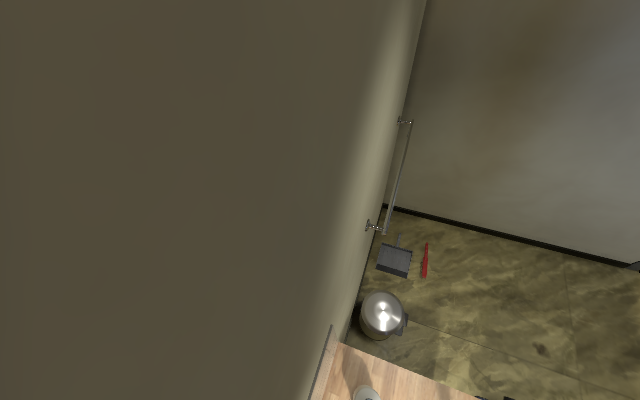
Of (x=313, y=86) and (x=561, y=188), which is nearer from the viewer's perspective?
(x=313, y=86)

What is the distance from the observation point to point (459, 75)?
1.19 m

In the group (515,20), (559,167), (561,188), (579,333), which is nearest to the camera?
(515,20)

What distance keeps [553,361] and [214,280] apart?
231.6 centimetres

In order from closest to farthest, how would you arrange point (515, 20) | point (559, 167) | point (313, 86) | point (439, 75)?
point (313, 86) < point (515, 20) < point (439, 75) < point (559, 167)

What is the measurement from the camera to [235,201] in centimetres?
10.1

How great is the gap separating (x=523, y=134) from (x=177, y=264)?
168.5cm

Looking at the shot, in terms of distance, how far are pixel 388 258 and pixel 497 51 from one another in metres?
1.46

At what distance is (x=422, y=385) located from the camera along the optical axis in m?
0.85

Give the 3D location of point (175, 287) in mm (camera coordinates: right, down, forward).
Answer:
(-46, 28, 81)

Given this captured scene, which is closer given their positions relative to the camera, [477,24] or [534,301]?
[477,24]

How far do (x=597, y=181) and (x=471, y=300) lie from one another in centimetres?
101.5

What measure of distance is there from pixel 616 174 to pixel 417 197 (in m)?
1.04

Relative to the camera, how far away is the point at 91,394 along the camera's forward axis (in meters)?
0.06

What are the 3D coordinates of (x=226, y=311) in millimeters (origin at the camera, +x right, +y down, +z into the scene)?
(-42, 50, 115)

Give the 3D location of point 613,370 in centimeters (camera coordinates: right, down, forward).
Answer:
(176.7, 102.6, 153.3)

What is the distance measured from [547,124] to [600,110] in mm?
174

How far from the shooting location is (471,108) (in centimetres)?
129.6

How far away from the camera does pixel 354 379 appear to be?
879 mm

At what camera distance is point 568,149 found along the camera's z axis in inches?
50.93

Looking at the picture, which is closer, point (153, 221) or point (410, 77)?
point (153, 221)

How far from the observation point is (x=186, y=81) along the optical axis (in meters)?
0.07

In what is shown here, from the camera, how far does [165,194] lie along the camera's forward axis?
0.07 meters
